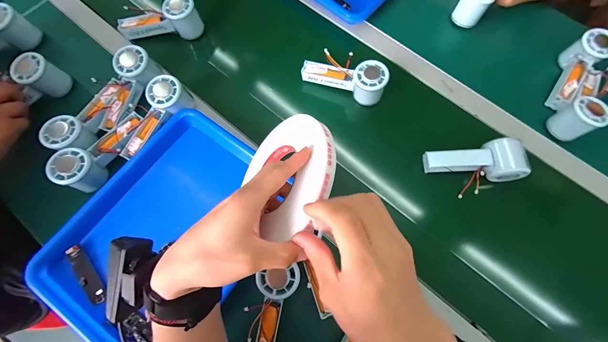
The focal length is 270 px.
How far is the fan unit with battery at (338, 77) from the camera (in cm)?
48.2
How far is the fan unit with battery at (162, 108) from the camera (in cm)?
43.9
